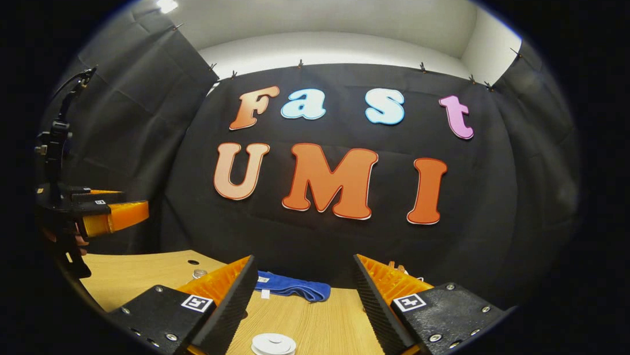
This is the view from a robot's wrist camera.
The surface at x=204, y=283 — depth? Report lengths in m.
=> 0.084 m from the camera.
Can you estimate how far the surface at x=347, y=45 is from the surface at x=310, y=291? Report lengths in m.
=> Close to 1.810 m.
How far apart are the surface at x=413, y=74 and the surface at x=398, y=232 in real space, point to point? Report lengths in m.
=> The distance is about 1.062 m.
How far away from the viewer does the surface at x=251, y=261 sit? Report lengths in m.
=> Its depth is about 0.129 m.
